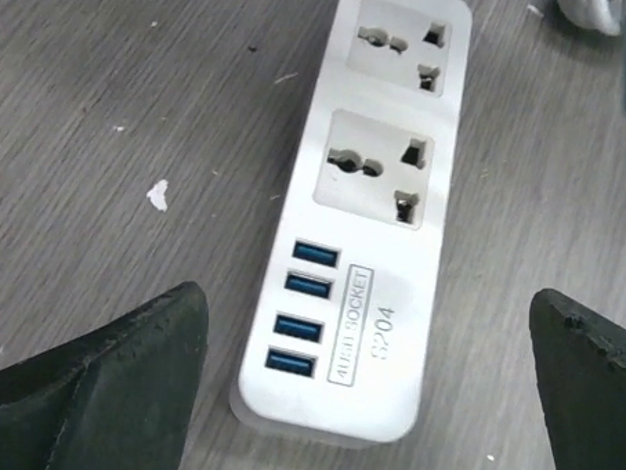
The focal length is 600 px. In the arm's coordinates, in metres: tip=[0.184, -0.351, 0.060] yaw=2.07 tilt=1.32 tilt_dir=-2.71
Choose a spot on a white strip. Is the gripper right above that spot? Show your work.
White strip: at (358, 212)
Going straight down, the gripper lands at: (353, 319)
Error right in the image ≈ 0.000 m
Error up in the image ≈ 0.032 m
Image right, in the arm's axes = (cos(yaw), sin(yaw)) = (cos(2.07), sin(2.07)) = (-0.479, 0.878)
Image up, in the arm's axes = (-sin(yaw), cos(yaw)) = (-0.878, -0.479)
Move = error right × image right + error up × image up = 0.000 × (-0.479, 0.878) + 0.032 × (-0.878, -0.479) = (-0.028, -0.015) m
New position = tip + move = (0.184, -0.351) + (-0.028, -0.015) = (0.156, -0.366) m
Length of the move = √((-0.028)² + (-0.015)²) = 0.032 m
Lined up (within 0.02 m)? 0.032 ≥ 0.02, so no
